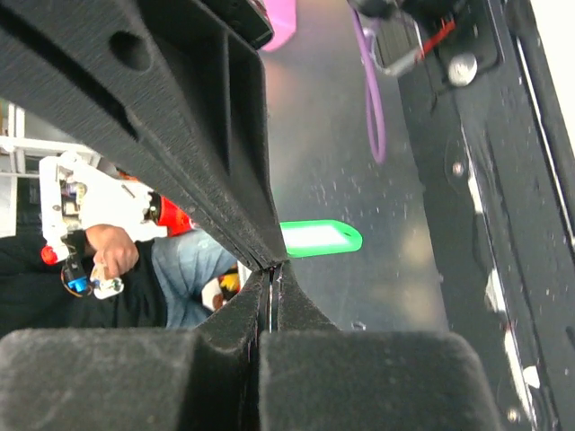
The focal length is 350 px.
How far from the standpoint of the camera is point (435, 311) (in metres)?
0.39

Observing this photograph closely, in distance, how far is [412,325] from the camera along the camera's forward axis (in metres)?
0.41

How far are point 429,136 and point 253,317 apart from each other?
369mm

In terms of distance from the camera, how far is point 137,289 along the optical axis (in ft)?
3.21

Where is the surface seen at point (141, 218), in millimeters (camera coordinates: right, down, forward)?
(-384, 3, 911)

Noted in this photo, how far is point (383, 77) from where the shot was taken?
1.466 feet

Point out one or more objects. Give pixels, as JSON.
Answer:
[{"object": "keyring", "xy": [320, 238]}]

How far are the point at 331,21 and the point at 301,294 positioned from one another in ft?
1.74

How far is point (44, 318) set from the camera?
0.89m

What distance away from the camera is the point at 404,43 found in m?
0.42

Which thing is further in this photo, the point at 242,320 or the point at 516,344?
the point at 516,344

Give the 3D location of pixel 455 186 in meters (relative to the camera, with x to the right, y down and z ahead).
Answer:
(0.175, -0.033, 0.369)

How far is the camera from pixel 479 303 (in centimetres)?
35.0

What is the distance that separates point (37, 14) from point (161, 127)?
0.03 meters

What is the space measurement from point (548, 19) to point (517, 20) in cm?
2.6

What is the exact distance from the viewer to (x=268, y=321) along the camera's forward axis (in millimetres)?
86

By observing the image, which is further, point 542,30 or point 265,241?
point 542,30
